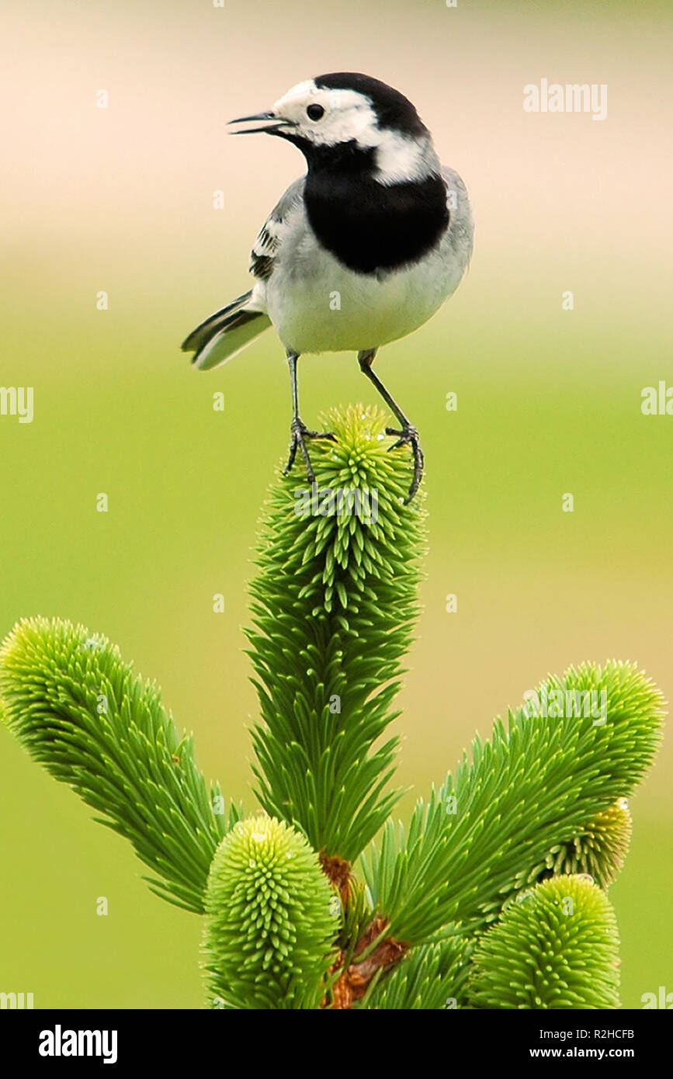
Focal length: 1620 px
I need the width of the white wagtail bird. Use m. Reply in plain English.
0.044 m
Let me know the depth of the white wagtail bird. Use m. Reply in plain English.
Looks like 0.345 m.
